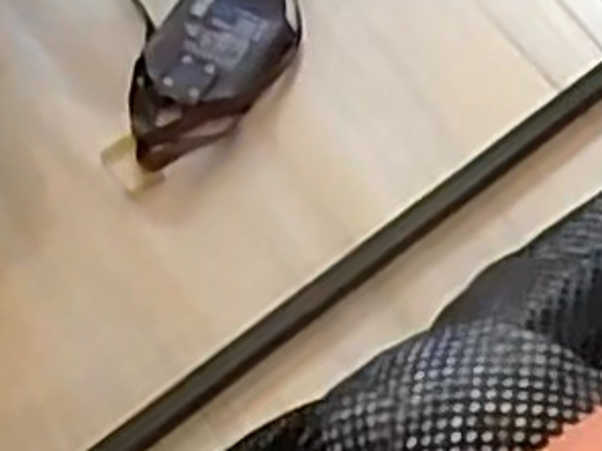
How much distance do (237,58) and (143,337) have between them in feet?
0.832

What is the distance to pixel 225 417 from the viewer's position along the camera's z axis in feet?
2.908

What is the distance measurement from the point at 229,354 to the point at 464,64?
332 mm

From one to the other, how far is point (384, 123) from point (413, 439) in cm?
66.1

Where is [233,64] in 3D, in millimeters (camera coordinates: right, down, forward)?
(-56, -136, 1046)

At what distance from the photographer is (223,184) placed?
1003mm

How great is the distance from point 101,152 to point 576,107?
0.392m

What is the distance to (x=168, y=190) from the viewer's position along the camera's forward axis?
1.005 metres

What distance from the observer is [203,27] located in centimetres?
106.2

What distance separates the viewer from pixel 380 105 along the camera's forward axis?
1022 millimetres

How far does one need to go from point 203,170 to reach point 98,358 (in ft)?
0.564

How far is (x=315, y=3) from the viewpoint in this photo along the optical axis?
3.517 feet

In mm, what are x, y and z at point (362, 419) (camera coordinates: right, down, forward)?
(19, 61, 385)

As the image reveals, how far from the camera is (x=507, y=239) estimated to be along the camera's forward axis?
96.4cm

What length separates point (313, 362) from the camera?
0.904 metres

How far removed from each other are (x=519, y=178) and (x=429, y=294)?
0.130 m

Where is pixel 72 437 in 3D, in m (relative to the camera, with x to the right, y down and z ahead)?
(-0.169, 0.158, 0.924)

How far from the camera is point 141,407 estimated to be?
0.903 metres
